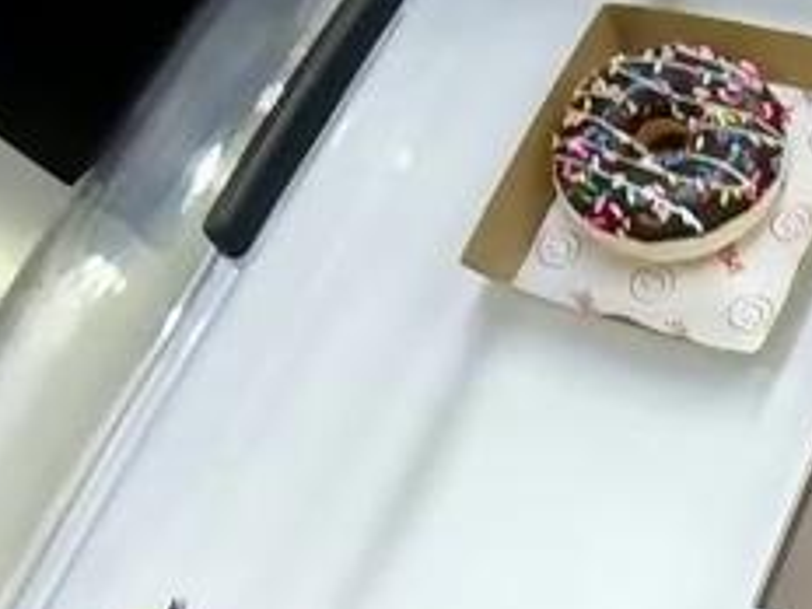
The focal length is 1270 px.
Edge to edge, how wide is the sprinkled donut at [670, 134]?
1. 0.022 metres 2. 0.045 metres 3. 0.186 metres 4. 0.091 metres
4
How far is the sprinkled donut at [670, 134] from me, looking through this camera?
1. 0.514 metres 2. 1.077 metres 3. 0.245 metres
1
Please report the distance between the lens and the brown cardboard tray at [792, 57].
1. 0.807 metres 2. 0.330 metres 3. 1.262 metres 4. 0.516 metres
4
